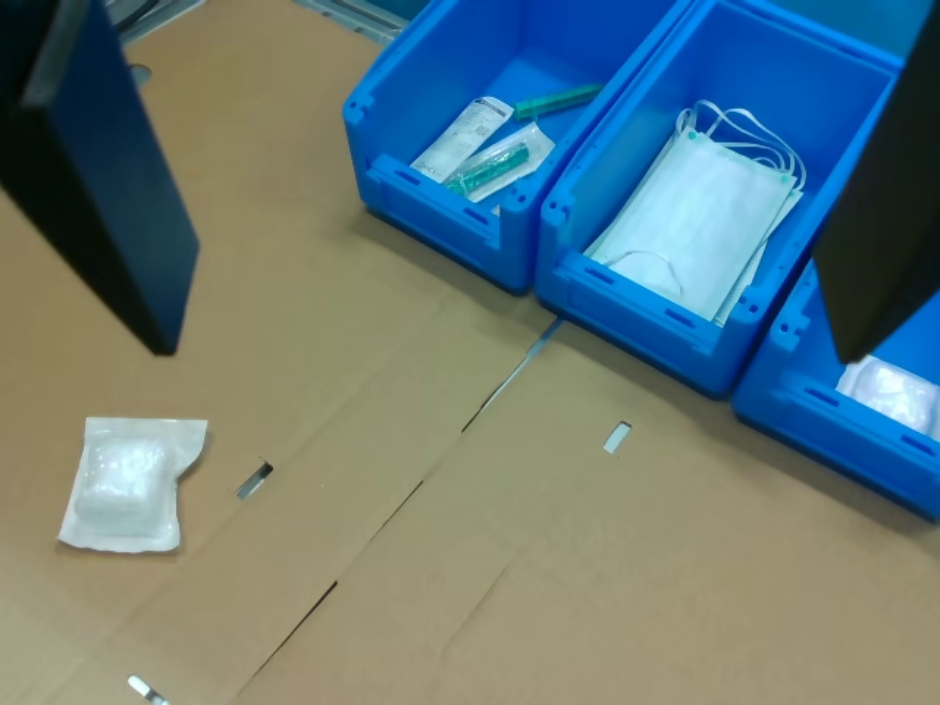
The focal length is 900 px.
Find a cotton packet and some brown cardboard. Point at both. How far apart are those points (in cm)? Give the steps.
Cotton packet: pixel (135, 458), depth: about 51.6 cm
Brown cardboard: pixel (696, 564), depth: about 54.1 cm
Gap in the image plane: about 33.0 cm
Depth gap = 54.1 - 51.6 = 2.5 cm
Total distance = sqrt(gap in the image plane^2 + depth gap^2) = sqrt(33.0^2 + 2.5^2) = 33.1 cm
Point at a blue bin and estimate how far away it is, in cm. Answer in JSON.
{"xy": [507, 50], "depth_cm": 75.7}
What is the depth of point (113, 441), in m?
0.524
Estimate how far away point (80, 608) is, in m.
0.493
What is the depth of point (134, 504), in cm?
50.3
